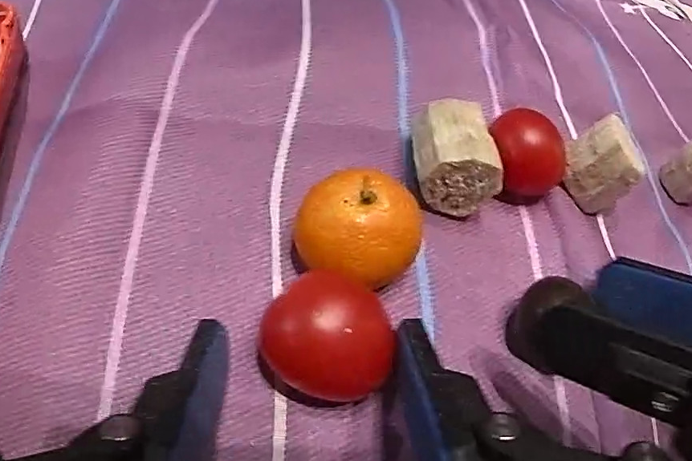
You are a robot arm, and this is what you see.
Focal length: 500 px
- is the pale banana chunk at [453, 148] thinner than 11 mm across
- No
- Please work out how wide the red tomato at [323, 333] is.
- 32 mm
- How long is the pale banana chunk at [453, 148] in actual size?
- 40 mm
